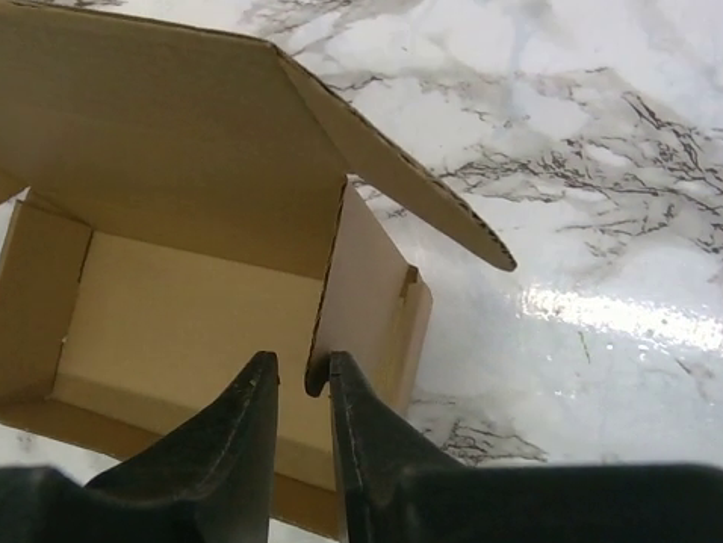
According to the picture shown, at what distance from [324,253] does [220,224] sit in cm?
4.1

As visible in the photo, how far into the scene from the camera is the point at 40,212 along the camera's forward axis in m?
0.26

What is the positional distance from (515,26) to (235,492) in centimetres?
24.6

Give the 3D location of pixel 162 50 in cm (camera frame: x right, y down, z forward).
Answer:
(-3.8, -4.2, 11.1)

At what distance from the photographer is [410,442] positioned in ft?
0.29

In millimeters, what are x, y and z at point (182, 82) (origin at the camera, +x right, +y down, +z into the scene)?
(-37, -39, 120)

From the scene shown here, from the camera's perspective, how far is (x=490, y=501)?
0.108 ft

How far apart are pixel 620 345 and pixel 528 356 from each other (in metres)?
0.04

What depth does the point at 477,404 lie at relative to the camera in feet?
0.83

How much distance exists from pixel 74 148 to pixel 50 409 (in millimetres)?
158

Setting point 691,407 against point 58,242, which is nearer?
point 691,407

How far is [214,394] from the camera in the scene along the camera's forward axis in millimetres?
272

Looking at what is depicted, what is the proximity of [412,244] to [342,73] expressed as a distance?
0.291 ft

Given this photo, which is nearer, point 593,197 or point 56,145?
point 56,145

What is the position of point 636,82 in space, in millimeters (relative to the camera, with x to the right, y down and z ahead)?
(115, -79, 256)

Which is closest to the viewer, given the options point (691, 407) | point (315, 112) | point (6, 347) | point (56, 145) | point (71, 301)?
point (315, 112)

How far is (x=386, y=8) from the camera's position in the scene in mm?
282

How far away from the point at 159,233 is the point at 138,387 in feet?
0.26

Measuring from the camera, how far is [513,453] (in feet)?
0.81

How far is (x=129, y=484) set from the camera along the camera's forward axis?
6.9cm

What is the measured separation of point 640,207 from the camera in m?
0.25

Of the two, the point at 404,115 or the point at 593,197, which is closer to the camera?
the point at 593,197

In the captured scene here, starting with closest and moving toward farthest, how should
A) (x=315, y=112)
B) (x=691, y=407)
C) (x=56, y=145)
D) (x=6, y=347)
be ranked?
(x=315, y=112) → (x=56, y=145) → (x=691, y=407) → (x=6, y=347)
